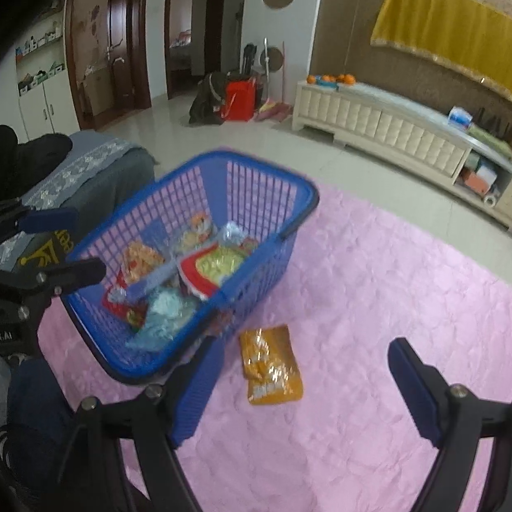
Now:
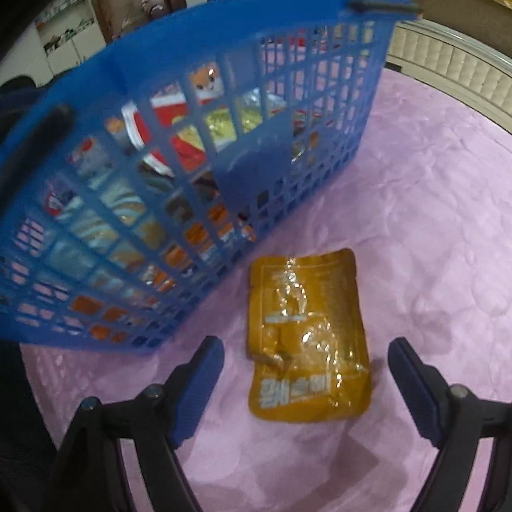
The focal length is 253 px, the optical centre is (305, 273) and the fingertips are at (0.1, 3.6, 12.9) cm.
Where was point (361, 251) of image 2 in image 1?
[291, 324]
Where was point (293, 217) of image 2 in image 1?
[256, 309]
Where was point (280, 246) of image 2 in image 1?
[251, 324]
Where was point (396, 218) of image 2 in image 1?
[309, 305]
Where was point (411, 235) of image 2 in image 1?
[317, 313]
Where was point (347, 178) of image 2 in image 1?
[282, 282]
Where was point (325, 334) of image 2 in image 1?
[278, 364]
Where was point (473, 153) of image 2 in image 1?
[363, 248]
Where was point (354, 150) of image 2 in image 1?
[286, 265]
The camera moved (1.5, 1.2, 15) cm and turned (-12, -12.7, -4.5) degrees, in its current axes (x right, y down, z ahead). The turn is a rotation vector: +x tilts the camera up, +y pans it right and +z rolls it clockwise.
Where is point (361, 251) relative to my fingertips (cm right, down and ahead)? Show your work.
In image 1: (291, 324)
Lens distortion: too large to triangulate
Depth by eye ≈ 14.0 cm
Right of the camera = (x - centre x) * depth / focal length = (361 - 305) * 14.0 / 253 = 3.1 cm
Down from the camera = (y - centre y) * depth / focal length = (251 - 273) * 14.0 / 253 = -1.2 cm
Offset = (right, down, depth) - fingertips = (3.1, -1.2, 14.0) - (0.1, 3.6, 12.9) = (3.0, -4.8, 1.1) cm
Between the fingers? no
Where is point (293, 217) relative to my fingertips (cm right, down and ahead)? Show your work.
In image 1: (256, 309)
Lens distortion: too large to triangulate
Depth by eye ≈ 15.1 cm
Right of the camera = (x - centre x) * depth / focal length = (293 - 305) * 15.1 / 253 = -0.7 cm
Down from the camera = (y - centre y) * depth / focal length = (217 - 273) * 15.1 / 253 = -3.3 cm
Offset = (right, down, depth) - fingertips = (-0.7, -3.3, 15.1) - (0.1, 3.6, 12.9) = (-0.8, -6.9, 2.2) cm
Between the fingers? no
